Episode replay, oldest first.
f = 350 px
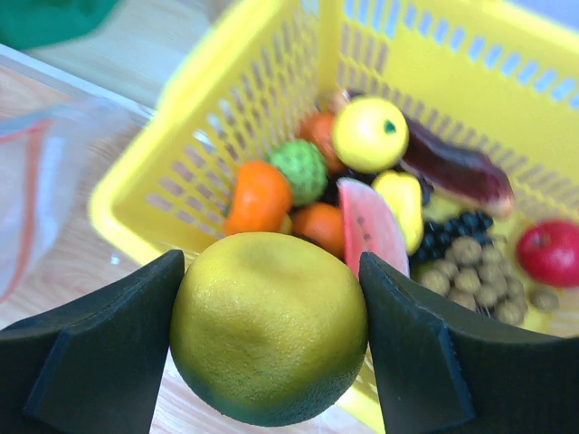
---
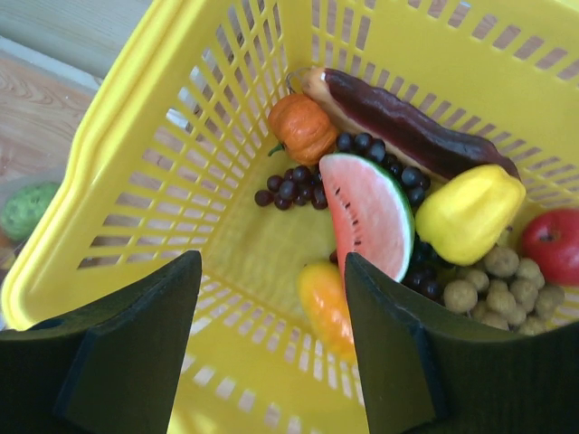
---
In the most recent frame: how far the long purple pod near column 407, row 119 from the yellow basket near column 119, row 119 10.3in
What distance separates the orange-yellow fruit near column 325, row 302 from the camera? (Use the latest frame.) 14.1in
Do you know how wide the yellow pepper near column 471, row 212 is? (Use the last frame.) 3.6in
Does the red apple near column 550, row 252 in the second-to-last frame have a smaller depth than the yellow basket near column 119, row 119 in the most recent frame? no
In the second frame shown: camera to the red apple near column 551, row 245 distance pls 13.6in
